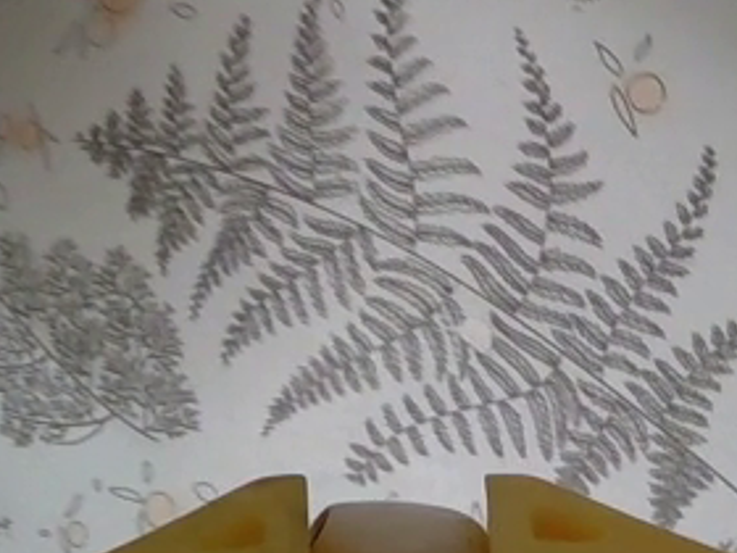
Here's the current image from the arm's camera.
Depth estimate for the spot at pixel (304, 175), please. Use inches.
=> 8.8in
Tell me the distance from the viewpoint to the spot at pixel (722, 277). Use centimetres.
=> 18.9cm
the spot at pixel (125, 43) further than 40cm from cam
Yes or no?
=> No
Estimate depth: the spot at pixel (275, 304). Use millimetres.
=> 229mm
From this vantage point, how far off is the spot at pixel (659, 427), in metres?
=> 0.197m
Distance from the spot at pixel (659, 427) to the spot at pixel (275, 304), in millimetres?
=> 84mm
